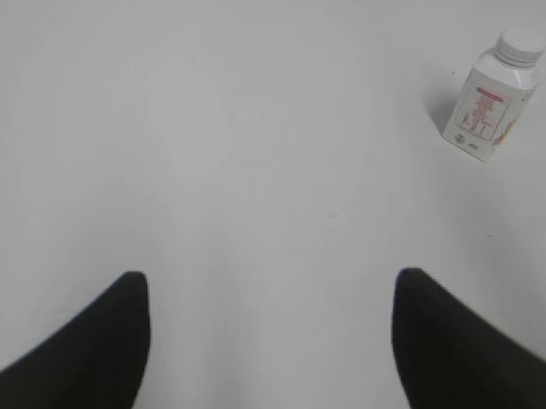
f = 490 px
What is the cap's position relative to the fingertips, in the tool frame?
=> Right 0.203 meters, up 0.018 meters, forward 0.308 meters
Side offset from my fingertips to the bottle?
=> Right 0.197 meters
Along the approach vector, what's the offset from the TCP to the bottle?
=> 0.310 meters
